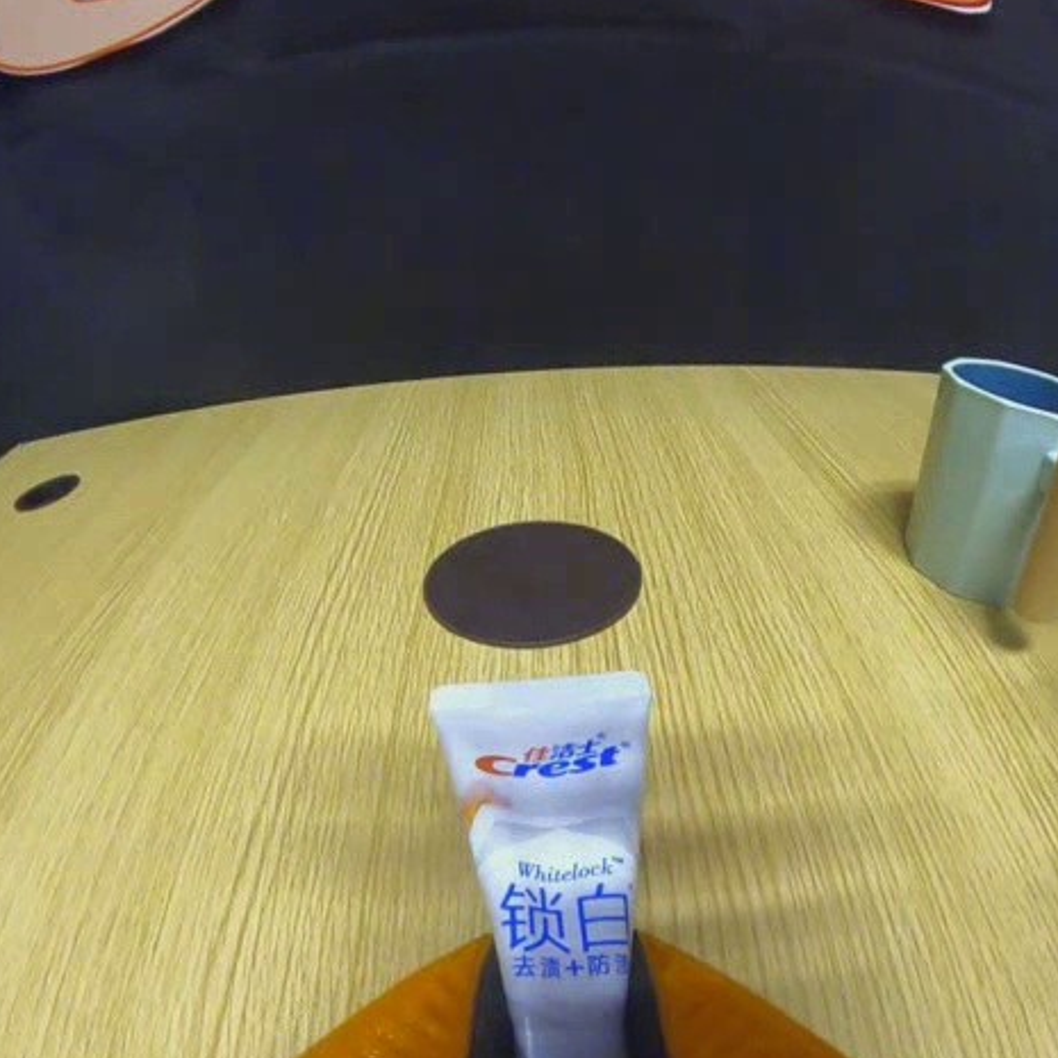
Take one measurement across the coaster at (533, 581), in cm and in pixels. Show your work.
Physical size ≈ 9.0 cm
Edge pixels: (424, 584), (640, 584)
Apparent size = 640 − 424 = 216 px
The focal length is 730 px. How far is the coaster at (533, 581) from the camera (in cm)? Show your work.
Distance from the camera = focal length × physical size / apparent size = 730 × 9.0 / 216 = 30.4 cm
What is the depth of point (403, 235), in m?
0.438
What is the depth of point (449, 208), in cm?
42.5
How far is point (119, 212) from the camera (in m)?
0.394
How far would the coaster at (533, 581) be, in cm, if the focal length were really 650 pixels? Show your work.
Distance from the camera = focal length × physical size / apparent size = 650 × 9.0 / 216 = 27.1 cm
